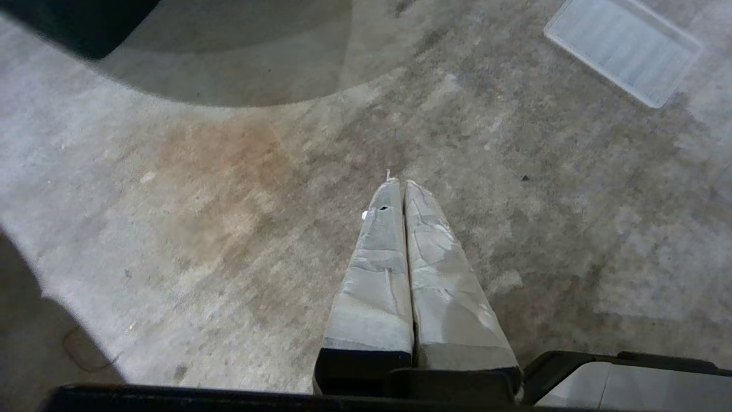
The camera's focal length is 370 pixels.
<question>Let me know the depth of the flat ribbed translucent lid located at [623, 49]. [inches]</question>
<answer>28.3 in</answer>
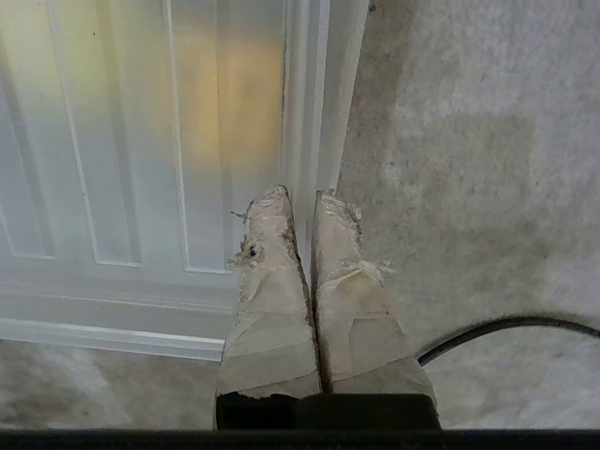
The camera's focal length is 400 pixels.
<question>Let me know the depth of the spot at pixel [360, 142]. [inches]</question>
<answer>8.1 in</answer>
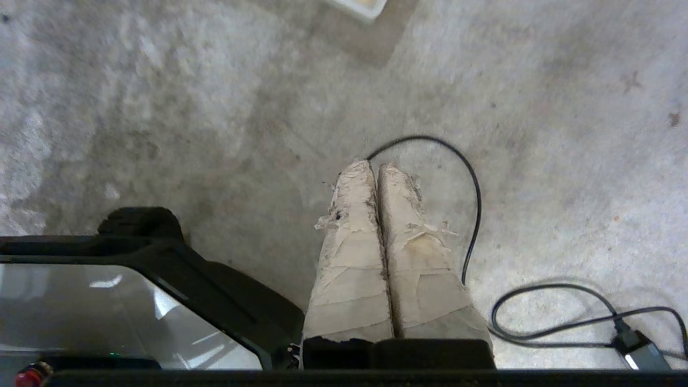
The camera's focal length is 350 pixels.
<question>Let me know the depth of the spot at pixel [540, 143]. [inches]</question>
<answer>19.6 in</answer>
